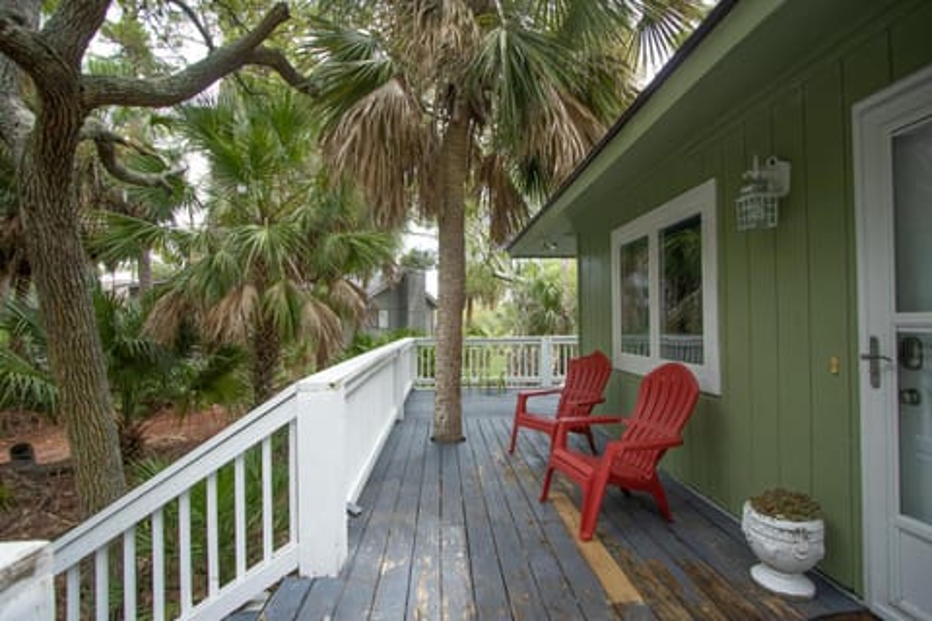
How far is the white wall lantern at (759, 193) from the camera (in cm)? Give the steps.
Edge pixels: (773, 155), (752, 230)
Physical span ~ 39.0 cm
Apparent span = sqrt((773 - 752)**2 + (230 - 155)**2) = 78 px
Focal length ~ 460 px
Depth = focal length * physical span / apparent span = 460 * 39.0 / 78 = 230.0 cm
